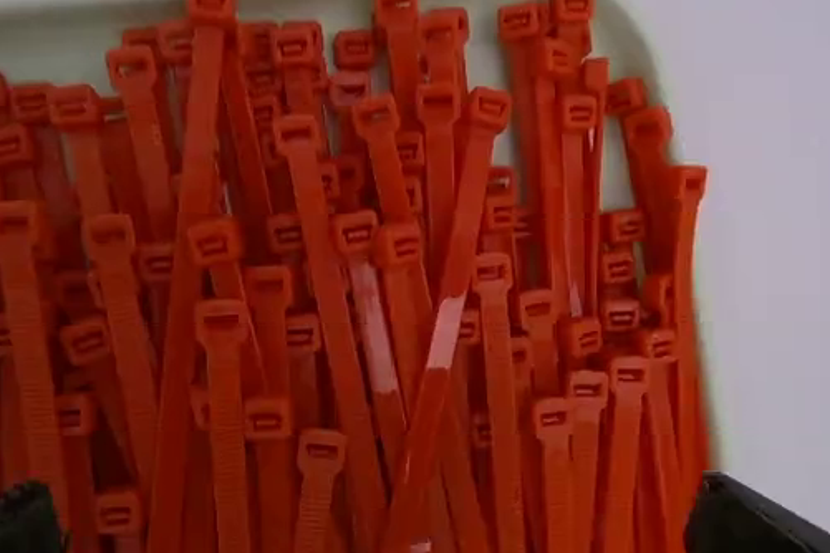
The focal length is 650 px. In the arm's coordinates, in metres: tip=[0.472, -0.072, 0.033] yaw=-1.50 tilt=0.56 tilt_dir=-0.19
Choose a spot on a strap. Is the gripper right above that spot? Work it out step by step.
Strap: at (322, 446)
Going straight down, the gripper lands at: (346, 465)
Offset right in the picture ≈ -0.005 m
Offset up in the picture ≈ 0.003 m
Picture right, in the arm's axes = (cos(yaw), sin(yaw)) = (cos(-1.50), sin(-1.50)) = (0.071, -0.997)
Picture up, in the arm's axes = (-sin(yaw), cos(yaw)) = (0.997, 0.071)
Move = offset right * picture right + offset up * picture up = -0.005 * (0.071, -0.997) + 0.003 * (0.997, 0.071) = (0.003, 0.005) m
New position = tip + move = (0.472, -0.072) + (0.003, 0.005) = (0.475, -0.067) m
Distance to move = sqrt(0.003^2 + 0.005^2) = 0.006 m
Lined up (within 0.02 m)? 0.006 < 0.02, so yes
